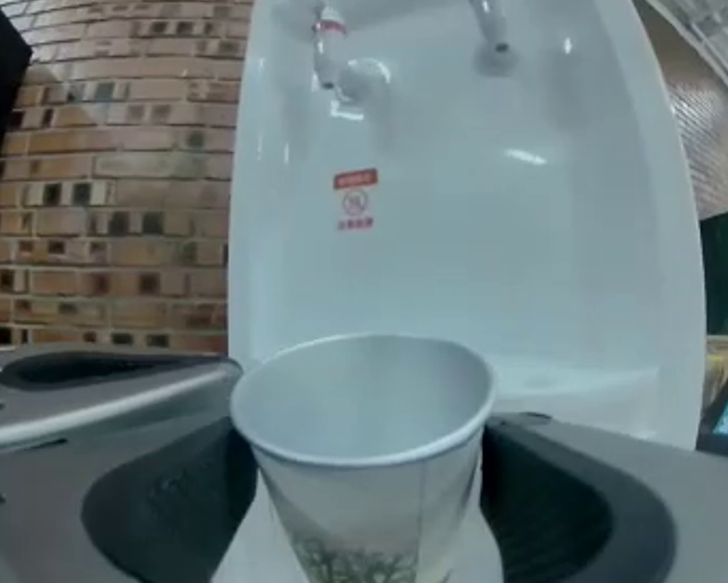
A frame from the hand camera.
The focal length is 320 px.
The spot at (x=551, y=438) lies at roughly 6.5 centimeters from the camera.
The depth of the spot at (x=336, y=80) is 17.8 centimeters.
As the crow flies, the spot at (x=131, y=56) to the spot at (x=340, y=374) is 85.7 centimeters.
The range from the camera to the spot at (x=131, y=56) is 51.6 centimeters.
Checking the spot at (x=278, y=69) against the spot at (x=340, y=374), the farther from the camera turns out to be the spot at (x=278, y=69).
The direct distance between the spot at (x=551, y=438) and the spot at (x=101, y=103) works out to 86.3 centimeters.
From the viewpoint of this photo, the spot at (x=511, y=282) is 18.0 centimeters away.
The spot at (x=101, y=103) is at a depth of 50.5 centimeters.
